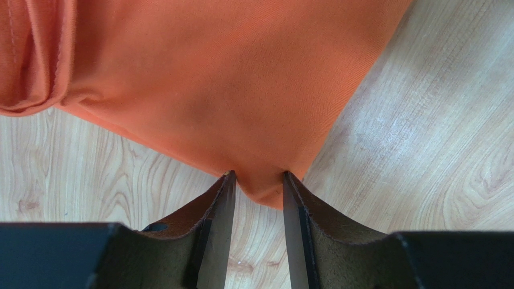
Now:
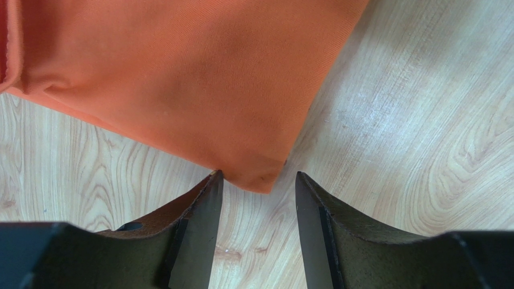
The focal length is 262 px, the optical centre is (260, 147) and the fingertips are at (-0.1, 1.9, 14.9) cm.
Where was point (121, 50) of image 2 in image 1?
[154, 68]
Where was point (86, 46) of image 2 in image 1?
[122, 64]
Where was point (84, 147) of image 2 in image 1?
[109, 155]
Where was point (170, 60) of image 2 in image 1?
[199, 79]
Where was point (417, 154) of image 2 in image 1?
[433, 178]
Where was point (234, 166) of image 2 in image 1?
[251, 180]
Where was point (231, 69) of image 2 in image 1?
[256, 90]
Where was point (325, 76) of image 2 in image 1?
[346, 100]
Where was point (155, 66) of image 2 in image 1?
[185, 84]
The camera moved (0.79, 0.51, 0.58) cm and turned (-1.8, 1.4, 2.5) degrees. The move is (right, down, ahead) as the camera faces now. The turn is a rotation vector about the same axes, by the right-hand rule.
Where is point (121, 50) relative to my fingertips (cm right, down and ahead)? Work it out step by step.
In image 1: (154, 68)
Lens distortion: small
Corrected for the turn = (154, 68) rotated by (1.8, -1.4, -2.5) degrees = (142, 63)
Shift in x = 142 − 121 = 21 px
Pixels from centre = 142 − 260 = -118 px
Depth = (focal length × move right − pixels from centre × move ahead) / shift = (262 × 0.79 − (-118) × 0.58) / 21 = (206.98 − (-68.44)) / 21 = 275.42 / 21 = 13.1 cm
Right of the camera ≈ -7.1 cm
Down from the camera ≈ -4.9 cm
From the fingertips = (right, down, depth) − fingertips = (-7.1, -4.9, 13.1) − (-0.1, 1.9, 14.9) = (-7.0, -6.8, -1.8) cm
Between the fingers? no
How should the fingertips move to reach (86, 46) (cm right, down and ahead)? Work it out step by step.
In image 1: (122, 64)
Lens distortion: small
Corrected for the turn = (122, 64) rotated by (1.8, -1.4, -2.5) degrees = (108, 60)
Shift in x = 108 − 86 = 22 px
Pixels from centre = 108 − 260 = -152 px
Depth = (focal length × move right − pixels from centre × move ahead) / shift = (262 × 0.79 − (-152) × 0.58) / 22 = (206.98 − (-88.16)) / 22 = 295.14 / 22 = 13.4 cm
Right of the camera = (x − centre x) × depth / focal length = (86 − 260) × 13.4 / 262 = -8.9 cm
Down from the camera = (y − centre y) × depth / focal length = (46 − 147) × 13.4 / 262 = -5.2 cm
From the fingertips = (right, down, depth) − fingertips = (-8.9, -5.2, 13.4) − (-0.1, 1.9, 14.9) = (-8.8, -7.1, -1.5) cm
Between the fingers? no
